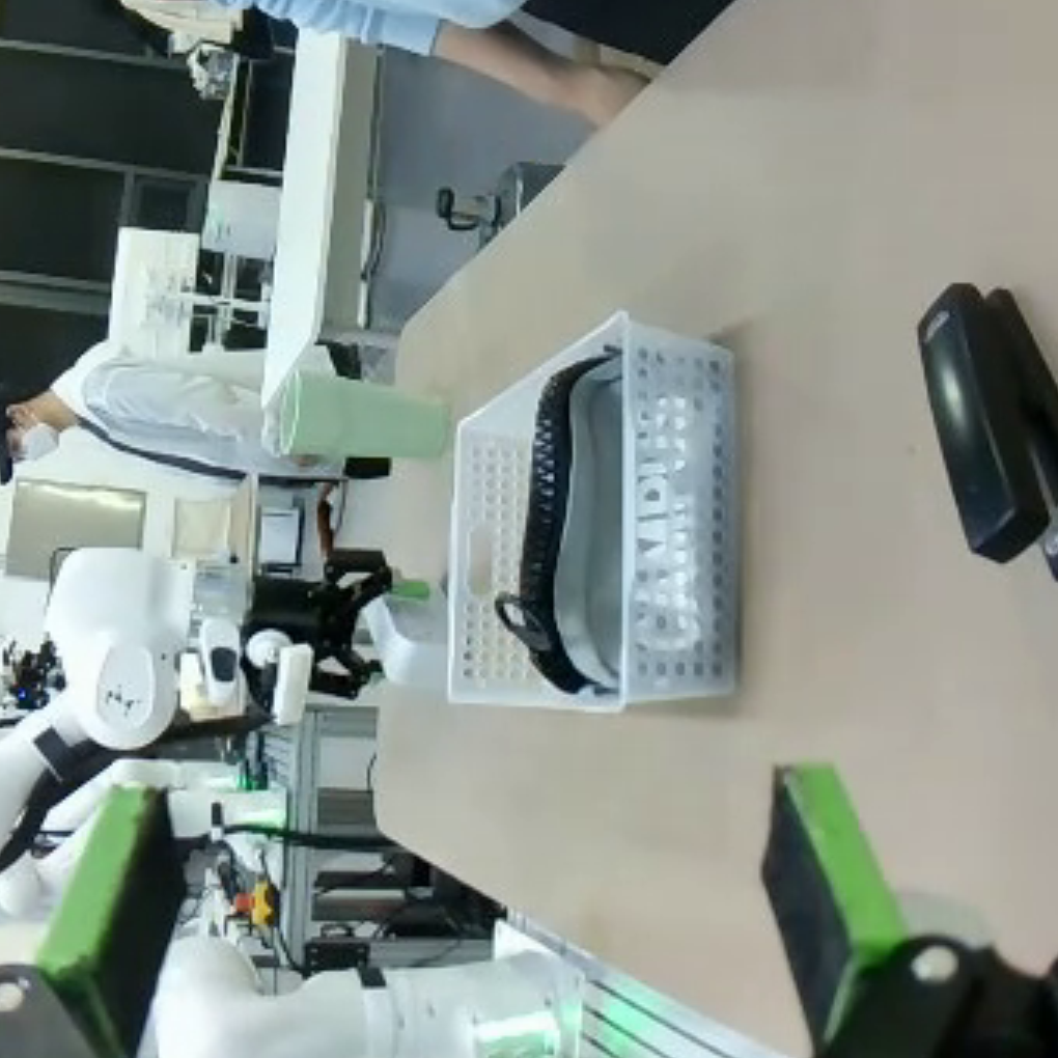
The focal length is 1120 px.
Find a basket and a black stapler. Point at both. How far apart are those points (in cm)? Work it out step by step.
Basket: pixel (676, 571), depth: about 58.1 cm
Black stapler: pixel (1022, 477), depth: about 34.5 cm
Offset across the image: about 8.7 cm
Depth offset = 58.1 - 34.5 = 23.6 cm
Total distance = sqrt(offset across the image^2 + depth offset^2) = sqrt(8.7^2 + 23.6^2) = 25.2 cm
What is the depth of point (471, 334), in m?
1.086
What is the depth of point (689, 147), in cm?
69.1
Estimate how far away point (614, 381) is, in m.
0.641
